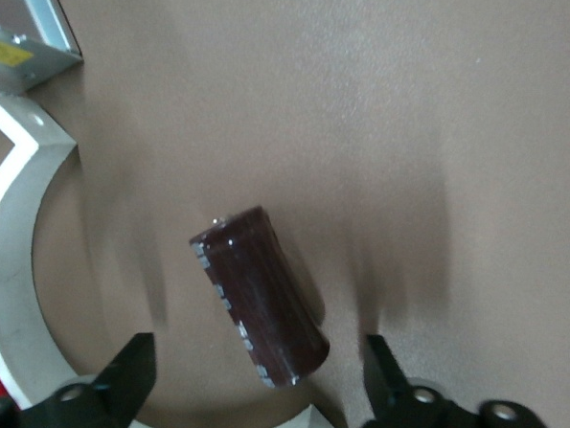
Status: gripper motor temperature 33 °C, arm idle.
Distance from pixel column 220, row 336 to pixel column 278, row 240 in centimetres?
5.2 cm
Are the camera and pixel column 27, row 109 less than 10 cm apart? Reply YES or NO.
NO
Give the 3D distance separating pixel column 558, row 415 and the dark brown cylindrical capacitor seen at column 261, row 294. Use centimetres.
12.7 cm
Please tell me the depth of the dark brown cylindrical capacitor seen at column 261, row 294 as seen from the camera. Use centimetres.
13.0 cm
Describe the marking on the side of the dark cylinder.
A row of pale marks along its length.
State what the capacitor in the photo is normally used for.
It is used to store and release electrical charge in a circuit.
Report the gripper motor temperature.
33 °C
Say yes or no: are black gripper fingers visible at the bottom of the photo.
Yes, they are.
